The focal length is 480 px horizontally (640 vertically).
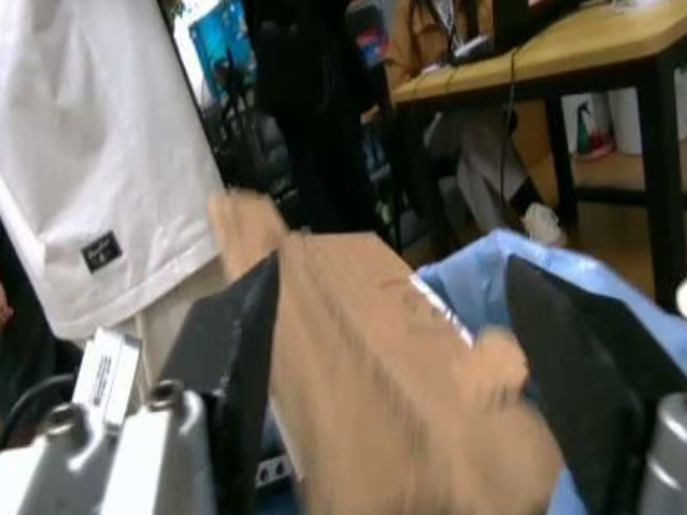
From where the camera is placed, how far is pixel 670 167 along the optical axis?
97.2cm

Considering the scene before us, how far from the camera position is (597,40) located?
1.052 m

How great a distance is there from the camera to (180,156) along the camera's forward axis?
0.744m

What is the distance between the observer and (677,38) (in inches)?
36.11

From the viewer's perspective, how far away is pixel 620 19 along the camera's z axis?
1.112 m

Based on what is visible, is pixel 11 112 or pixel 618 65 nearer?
pixel 11 112

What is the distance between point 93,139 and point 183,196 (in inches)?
5.79

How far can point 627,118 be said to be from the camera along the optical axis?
91.48 inches

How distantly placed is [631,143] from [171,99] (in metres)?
2.327

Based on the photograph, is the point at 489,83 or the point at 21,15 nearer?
the point at 21,15

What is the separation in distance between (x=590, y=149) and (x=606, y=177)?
1.078 ft

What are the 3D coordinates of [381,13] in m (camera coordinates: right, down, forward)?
(0.197, -0.926, 2.448)

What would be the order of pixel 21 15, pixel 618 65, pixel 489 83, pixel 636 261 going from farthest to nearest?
pixel 636 261
pixel 489 83
pixel 618 65
pixel 21 15

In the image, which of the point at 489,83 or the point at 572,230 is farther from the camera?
the point at 572,230

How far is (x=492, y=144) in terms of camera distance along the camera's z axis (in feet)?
5.609

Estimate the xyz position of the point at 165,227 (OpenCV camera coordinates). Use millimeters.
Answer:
(-272, -35, 730)

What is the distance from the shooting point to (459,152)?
1791mm

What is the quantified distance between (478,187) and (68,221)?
1421 mm

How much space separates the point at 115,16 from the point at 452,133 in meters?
1.312

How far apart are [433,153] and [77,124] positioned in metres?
1.333

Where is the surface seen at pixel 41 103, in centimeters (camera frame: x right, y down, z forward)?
(-44.8, -17.1, 71.1)

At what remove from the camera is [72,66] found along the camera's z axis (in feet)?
2.340

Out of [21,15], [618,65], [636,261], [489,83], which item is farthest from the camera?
[636,261]
